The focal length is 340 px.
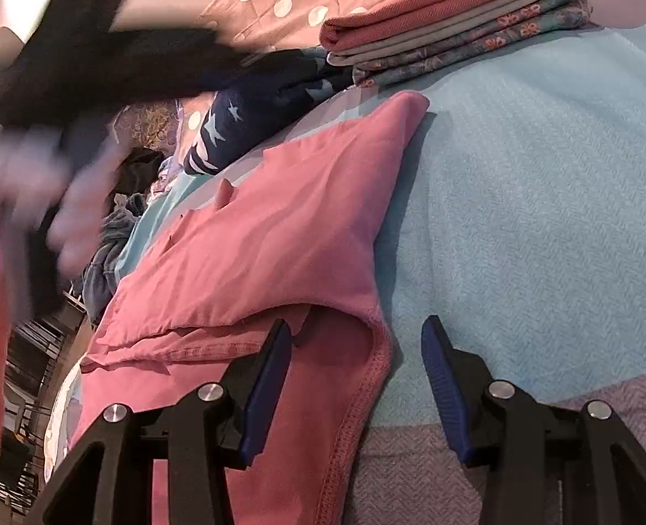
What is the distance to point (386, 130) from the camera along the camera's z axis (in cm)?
18.2

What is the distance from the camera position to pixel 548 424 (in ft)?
0.205

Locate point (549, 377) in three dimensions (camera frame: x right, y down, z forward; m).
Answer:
(0.065, 0.035, 0.080)

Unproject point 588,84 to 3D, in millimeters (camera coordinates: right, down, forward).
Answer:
(145, -98, 127)

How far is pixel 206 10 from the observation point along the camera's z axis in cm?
97.0

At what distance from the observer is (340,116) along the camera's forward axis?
0.283m

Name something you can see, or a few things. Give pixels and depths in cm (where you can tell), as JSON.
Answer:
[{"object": "pink garment", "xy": [263, 234]}, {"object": "blanket", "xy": [613, 167], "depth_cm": 9.6}]

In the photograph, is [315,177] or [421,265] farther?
[315,177]

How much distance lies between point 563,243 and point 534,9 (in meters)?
0.216

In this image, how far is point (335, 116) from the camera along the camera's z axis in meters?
0.291

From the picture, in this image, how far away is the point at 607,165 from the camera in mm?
99

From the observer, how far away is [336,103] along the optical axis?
312 mm

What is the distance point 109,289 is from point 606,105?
1140 mm

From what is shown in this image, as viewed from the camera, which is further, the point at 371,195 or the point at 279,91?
the point at 279,91

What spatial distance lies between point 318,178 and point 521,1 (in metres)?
0.214

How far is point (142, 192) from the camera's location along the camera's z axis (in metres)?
1.154

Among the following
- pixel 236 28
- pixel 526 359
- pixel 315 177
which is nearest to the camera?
pixel 526 359

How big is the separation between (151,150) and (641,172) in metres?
1.475
